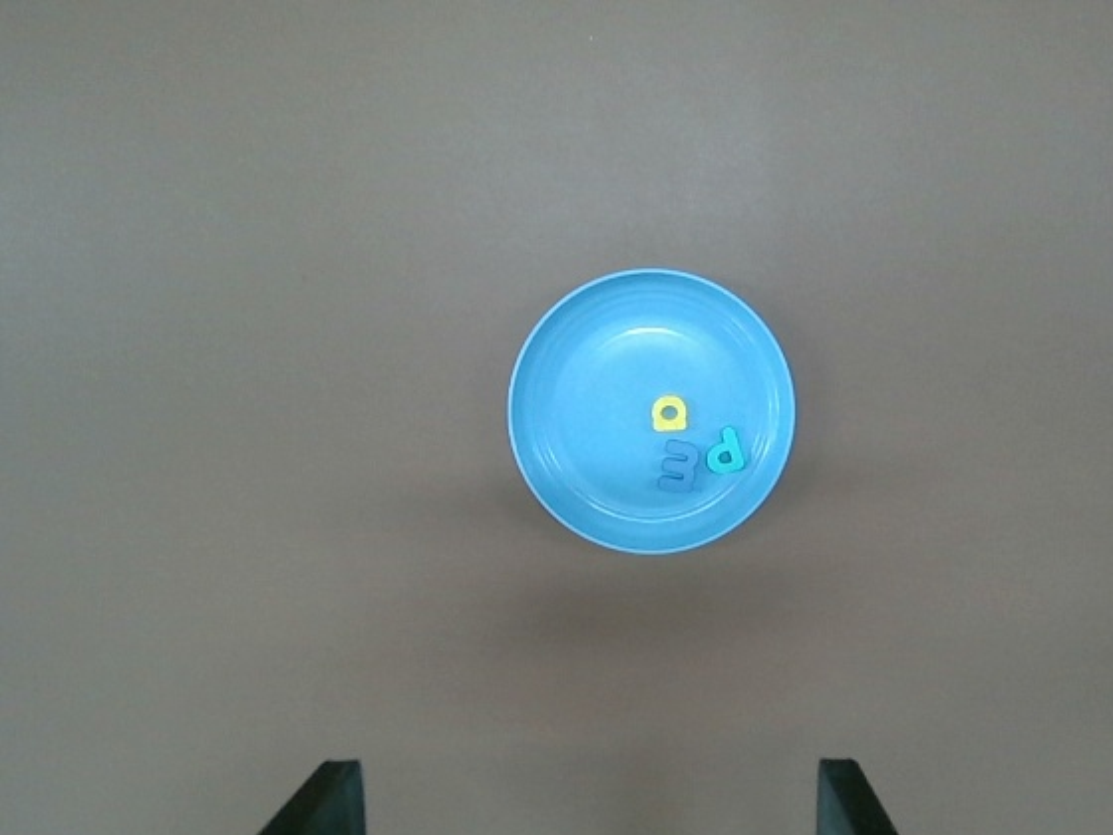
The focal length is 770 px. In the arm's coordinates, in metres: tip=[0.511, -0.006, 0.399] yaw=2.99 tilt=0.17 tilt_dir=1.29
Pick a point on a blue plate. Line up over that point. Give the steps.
Blue plate: pixel (650, 396)
Spot straight below the gripper: (639, 428)
Gap right in the picture ≈ 0.009 m
Gap up in the picture ≈ 0.023 m
Picture right, in the arm's axes = (cos(yaw), sin(yaw)) = (cos(2.99), sin(2.99)) = (-0.989, 0.151)
Picture up, in the arm's axes = (-sin(yaw), cos(yaw)) = (-0.151, -0.989)
Move = gap right × picture right + gap up × picture up = 0.009 × (-0.989, 0.151) + 0.023 × (-0.151, -0.989) = (-0.012, -0.021) m
Target = tip + move = (0.511, -0.006) + (-0.012, -0.021) = (0.499, -0.027) m
Length of the move = √((-0.012)² + (-0.021)²) = 0.024 m
Lined up already (within 0.02 m)? 0.024 ≥ 0.02, so no
